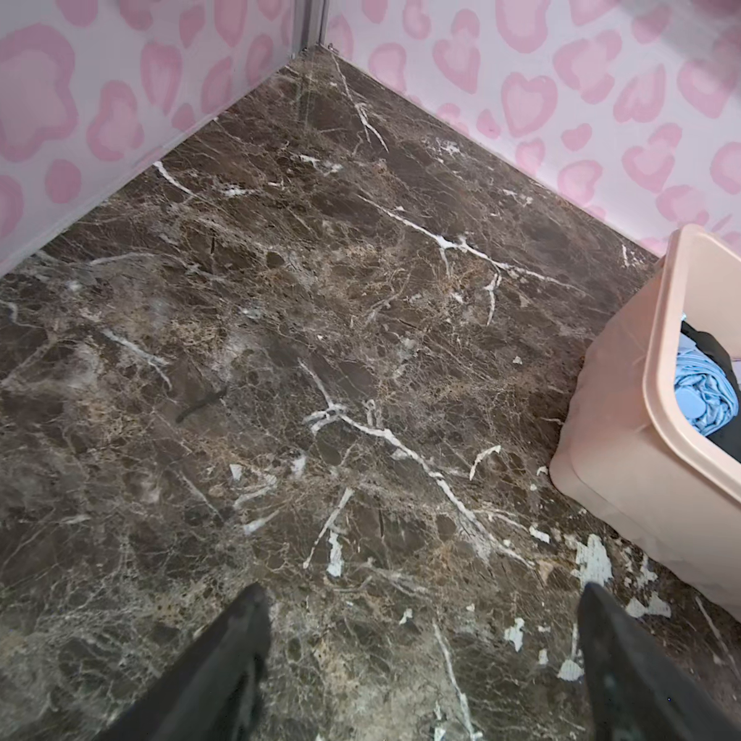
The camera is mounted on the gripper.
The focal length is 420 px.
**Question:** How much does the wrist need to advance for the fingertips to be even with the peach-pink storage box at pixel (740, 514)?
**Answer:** ~0.118 meters.

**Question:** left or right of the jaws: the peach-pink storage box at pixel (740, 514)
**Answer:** Right.

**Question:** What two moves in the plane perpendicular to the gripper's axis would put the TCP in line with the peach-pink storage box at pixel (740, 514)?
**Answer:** Right: 0.187 meters, then down: 0.092 meters.

